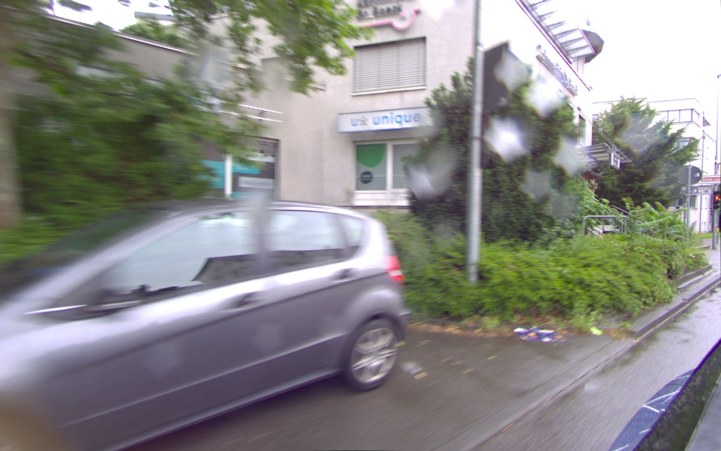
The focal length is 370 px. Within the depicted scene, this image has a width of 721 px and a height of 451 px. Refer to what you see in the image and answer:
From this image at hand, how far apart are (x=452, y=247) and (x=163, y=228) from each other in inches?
177

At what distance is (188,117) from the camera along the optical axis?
4489 mm

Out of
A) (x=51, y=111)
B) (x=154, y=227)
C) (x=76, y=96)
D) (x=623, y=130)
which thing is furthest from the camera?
(x=623, y=130)

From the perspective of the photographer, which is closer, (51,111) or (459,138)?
(51,111)

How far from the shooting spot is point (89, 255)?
1993 mm

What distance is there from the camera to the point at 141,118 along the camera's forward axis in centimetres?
480

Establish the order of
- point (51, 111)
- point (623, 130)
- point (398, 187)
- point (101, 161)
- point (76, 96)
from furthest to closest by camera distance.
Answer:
point (623, 130) > point (398, 187) > point (51, 111) > point (101, 161) > point (76, 96)

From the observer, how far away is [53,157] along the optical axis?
434 centimetres

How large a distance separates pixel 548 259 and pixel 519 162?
5.35 ft

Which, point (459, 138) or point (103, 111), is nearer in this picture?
point (103, 111)

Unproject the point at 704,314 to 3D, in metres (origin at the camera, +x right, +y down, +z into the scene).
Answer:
(20.90, 5.36, 22.33)

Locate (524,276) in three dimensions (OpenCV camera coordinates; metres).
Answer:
(2.39, 0.76, 5.28)

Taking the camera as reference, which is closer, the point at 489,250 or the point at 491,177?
the point at 489,250

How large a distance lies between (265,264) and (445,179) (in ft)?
12.9

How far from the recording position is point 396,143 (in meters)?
12.1

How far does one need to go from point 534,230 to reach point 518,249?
0.43 m

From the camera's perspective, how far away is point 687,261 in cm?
838

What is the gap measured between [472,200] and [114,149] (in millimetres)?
4852

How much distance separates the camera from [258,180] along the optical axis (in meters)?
11.5

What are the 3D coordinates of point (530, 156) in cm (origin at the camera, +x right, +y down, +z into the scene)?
(304, -107, 647)

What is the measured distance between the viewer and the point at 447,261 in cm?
557

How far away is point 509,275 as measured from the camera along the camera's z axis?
5.20m

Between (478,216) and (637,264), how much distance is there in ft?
10.7
